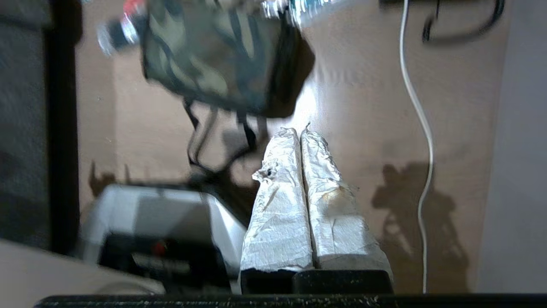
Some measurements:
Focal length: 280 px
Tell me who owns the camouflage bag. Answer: I can't tell who owns it from the photo.
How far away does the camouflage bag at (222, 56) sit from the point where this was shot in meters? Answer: 0.565
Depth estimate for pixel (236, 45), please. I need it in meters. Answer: 0.552
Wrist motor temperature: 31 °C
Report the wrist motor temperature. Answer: 31 °C
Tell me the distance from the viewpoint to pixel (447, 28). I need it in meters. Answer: 0.630
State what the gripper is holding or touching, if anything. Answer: Nothing that I can see.
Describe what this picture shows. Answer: A gripper with two silvery, tape-wrapped fingers points over a brownish surface with a camouflage bag with dark straps, a white container holding something dark, and a white cable.
